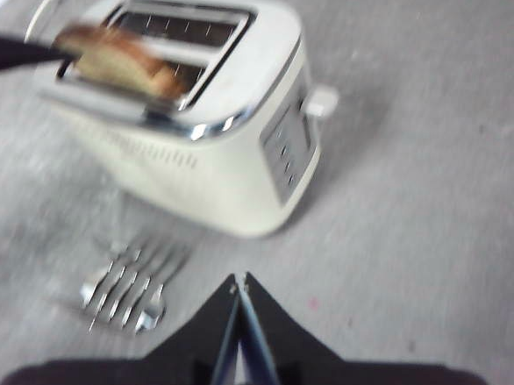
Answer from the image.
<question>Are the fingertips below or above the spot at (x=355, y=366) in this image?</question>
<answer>above</answer>
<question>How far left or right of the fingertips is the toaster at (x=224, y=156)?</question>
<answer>left: 1.2 centimeters</answer>
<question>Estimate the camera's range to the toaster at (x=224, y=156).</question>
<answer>30.9 centimeters</answer>
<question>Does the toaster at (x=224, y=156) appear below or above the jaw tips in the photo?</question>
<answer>above</answer>
